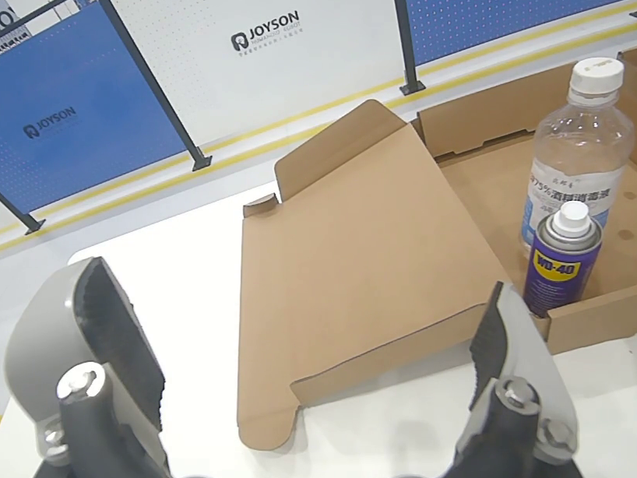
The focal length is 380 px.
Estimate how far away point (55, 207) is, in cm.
289.0
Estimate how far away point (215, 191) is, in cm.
221.8
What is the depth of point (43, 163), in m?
2.525
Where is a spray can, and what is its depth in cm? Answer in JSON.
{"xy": [567, 239], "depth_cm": 25.5}
